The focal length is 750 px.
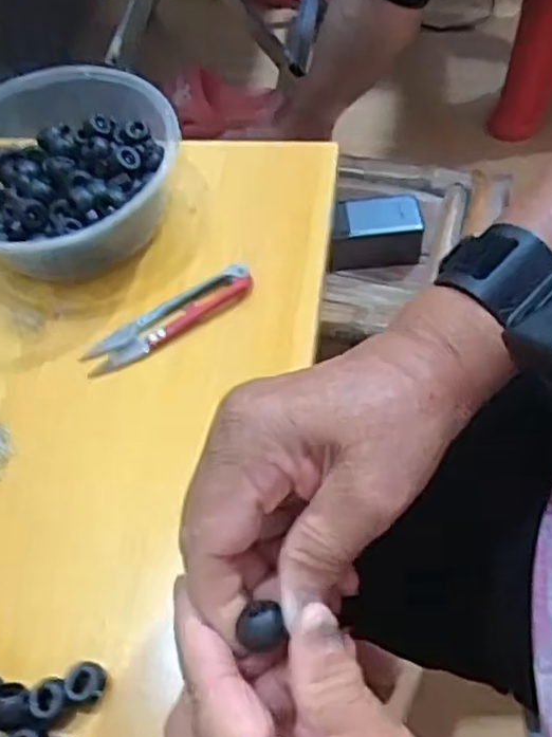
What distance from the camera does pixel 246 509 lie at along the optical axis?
0.834 ft

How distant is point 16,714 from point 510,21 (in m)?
1.353

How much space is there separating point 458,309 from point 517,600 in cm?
17.1

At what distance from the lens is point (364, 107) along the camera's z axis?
118.0 centimetres

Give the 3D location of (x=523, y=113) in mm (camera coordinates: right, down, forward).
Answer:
(400, -411, 1182)

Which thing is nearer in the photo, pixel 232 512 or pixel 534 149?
pixel 232 512

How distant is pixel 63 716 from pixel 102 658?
26mm

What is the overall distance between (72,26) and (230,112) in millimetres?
437

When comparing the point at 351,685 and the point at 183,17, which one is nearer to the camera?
the point at 351,685

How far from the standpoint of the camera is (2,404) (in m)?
0.409

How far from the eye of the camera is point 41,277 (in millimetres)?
453

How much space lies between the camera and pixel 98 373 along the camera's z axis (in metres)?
0.417

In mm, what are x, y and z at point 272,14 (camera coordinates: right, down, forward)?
(-6, -638, 1333)

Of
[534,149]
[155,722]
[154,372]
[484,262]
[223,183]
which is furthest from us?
[534,149]

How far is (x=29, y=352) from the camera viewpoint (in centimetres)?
43.0

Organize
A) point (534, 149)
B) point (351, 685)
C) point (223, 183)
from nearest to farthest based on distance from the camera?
point (351, 685) < point (223, 183) < point (534, 149)

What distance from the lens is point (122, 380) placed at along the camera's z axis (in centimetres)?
41.5

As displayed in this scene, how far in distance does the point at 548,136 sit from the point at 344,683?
1066 millimetres

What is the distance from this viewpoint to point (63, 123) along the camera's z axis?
1.586 feet

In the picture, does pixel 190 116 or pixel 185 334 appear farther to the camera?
pixel 190 116

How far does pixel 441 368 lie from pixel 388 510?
55mm

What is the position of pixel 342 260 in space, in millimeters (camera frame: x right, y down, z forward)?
(67, -109, 755)

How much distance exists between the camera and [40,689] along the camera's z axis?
12.86 inches
